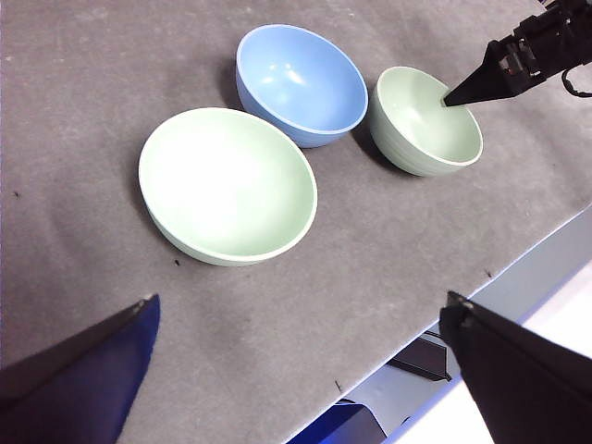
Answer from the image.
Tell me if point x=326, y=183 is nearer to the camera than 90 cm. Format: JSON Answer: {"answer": true}
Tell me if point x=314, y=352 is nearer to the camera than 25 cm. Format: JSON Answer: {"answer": false}
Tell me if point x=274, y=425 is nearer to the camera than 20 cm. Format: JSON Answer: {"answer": false}
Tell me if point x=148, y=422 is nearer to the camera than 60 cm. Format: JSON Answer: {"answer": true}
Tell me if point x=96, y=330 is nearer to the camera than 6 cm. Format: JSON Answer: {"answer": false}
